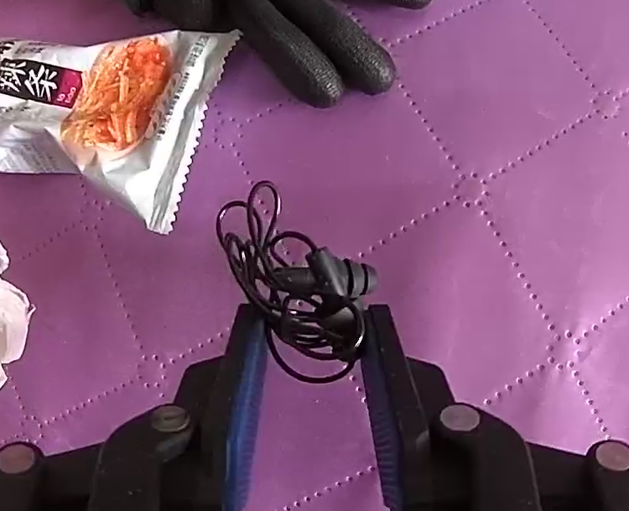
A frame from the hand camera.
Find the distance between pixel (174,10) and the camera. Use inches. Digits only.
6.4

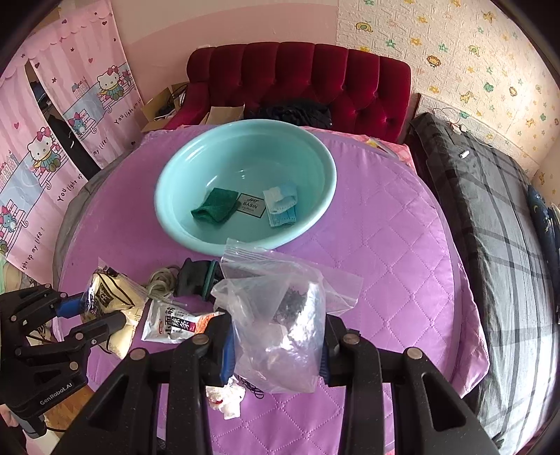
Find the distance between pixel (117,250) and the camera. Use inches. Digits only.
13.7

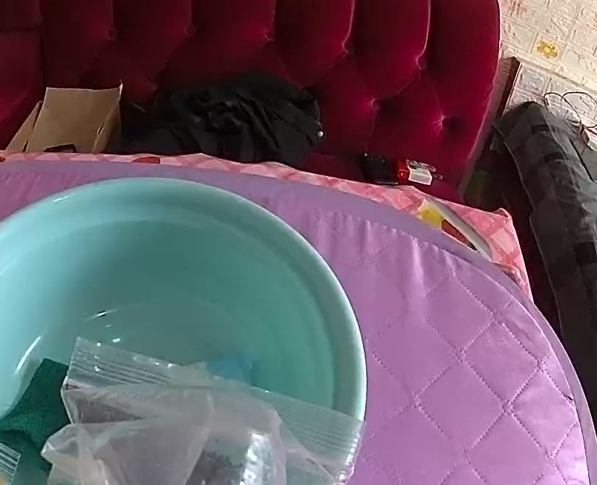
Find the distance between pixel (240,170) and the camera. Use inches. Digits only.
19.6

